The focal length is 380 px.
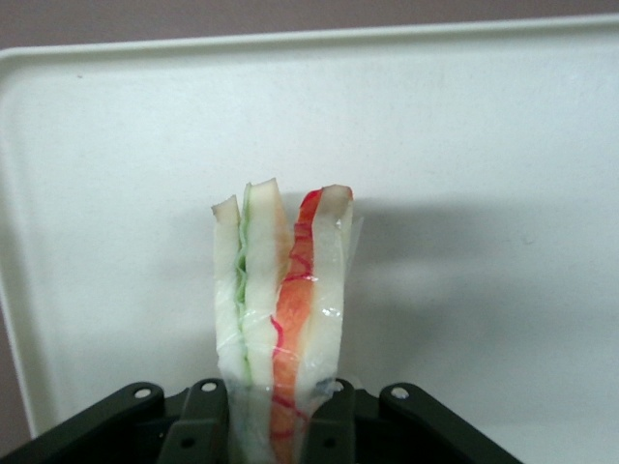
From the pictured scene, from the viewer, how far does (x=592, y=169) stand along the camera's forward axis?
0.197 m

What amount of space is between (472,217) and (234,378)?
14.9 centimetres

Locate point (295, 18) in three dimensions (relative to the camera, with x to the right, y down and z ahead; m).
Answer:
(-0.008, -0.107, 0.182)

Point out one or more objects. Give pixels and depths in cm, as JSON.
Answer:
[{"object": "sandwich", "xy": [280, 309], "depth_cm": 11.7}]

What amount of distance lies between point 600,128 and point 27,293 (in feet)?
1.043

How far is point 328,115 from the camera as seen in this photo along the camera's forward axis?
0.190 m

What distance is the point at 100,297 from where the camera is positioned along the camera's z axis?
0.205m

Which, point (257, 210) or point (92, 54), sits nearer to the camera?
point (257, 210)

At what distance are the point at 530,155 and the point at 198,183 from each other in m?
0.174

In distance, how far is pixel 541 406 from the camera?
0.730ft

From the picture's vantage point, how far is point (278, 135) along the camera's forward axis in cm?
19.1

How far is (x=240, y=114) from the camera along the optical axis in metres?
0.189

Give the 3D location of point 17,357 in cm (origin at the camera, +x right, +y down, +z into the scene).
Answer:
(-16.5, 6.8, 21.0)

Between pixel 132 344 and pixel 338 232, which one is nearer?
pixel 338 232

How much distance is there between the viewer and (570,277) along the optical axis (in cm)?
20.8

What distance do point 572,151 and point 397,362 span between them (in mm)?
147

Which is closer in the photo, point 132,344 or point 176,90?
point 176,90

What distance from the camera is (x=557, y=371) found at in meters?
0.219
